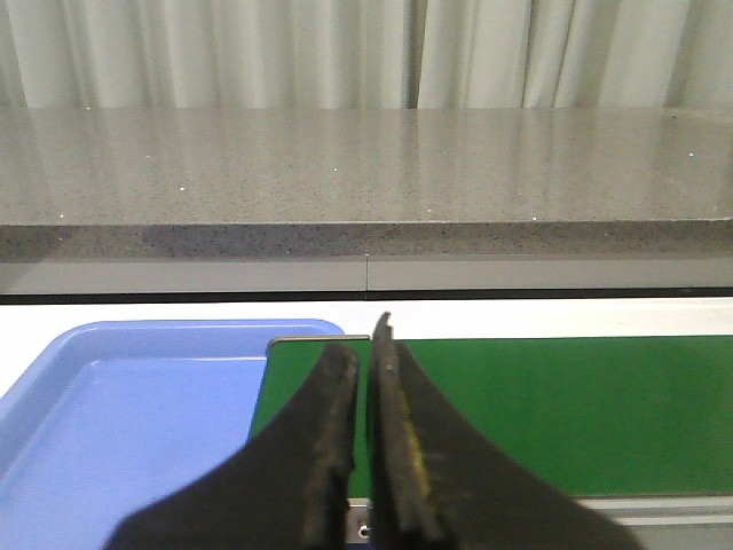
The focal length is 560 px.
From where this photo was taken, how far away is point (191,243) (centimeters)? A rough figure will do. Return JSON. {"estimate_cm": 60}
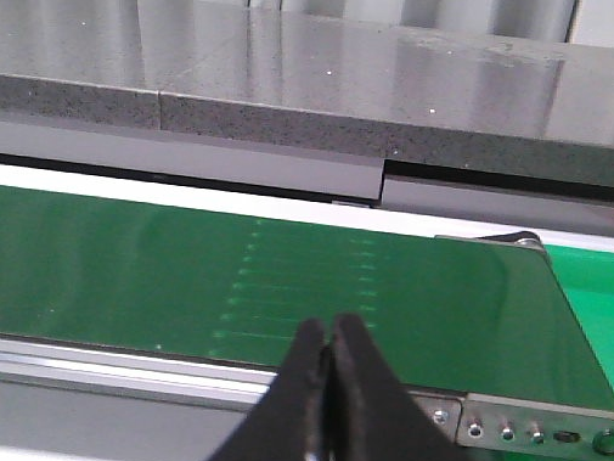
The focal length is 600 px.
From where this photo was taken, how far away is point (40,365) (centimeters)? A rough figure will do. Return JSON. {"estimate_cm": 29}
